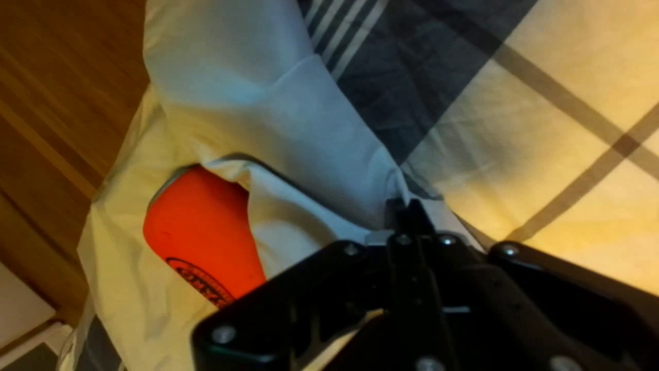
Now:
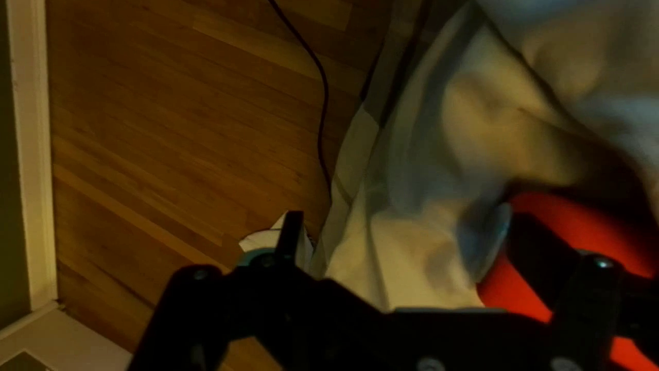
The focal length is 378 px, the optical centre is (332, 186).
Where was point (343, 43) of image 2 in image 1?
hidden
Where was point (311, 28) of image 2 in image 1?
out of view
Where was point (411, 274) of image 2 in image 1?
[117, 253]
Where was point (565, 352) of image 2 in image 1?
on the gripper
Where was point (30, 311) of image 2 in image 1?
out of view
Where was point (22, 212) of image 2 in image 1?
out of view
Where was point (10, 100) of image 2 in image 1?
out of view
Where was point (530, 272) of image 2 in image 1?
on the gripper
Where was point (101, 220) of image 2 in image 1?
out of view
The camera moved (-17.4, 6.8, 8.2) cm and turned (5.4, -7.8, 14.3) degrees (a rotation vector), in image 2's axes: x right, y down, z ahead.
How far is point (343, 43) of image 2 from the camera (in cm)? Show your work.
Match in image 1: hidden, so can't triangulate
Depth ≈ 87.3 cm
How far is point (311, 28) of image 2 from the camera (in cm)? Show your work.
Match in image 1: out of view, so can't triangulate
Depth ≈ 89.9 cm
